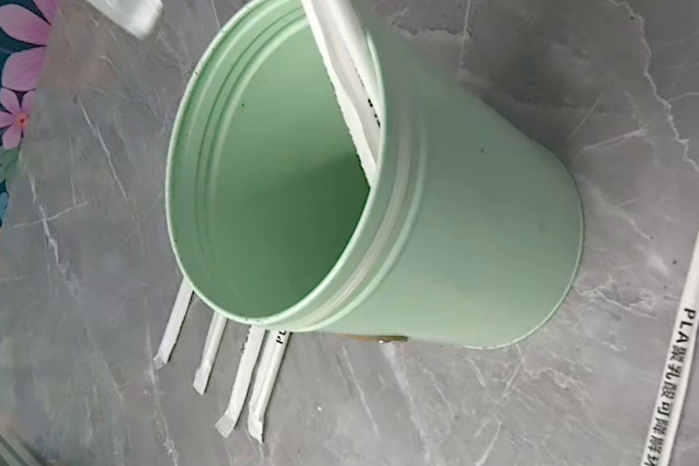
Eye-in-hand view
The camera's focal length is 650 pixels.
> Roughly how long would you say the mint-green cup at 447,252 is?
Best guess, 18.1 cm.
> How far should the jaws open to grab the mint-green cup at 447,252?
Just about 8.7 cm.
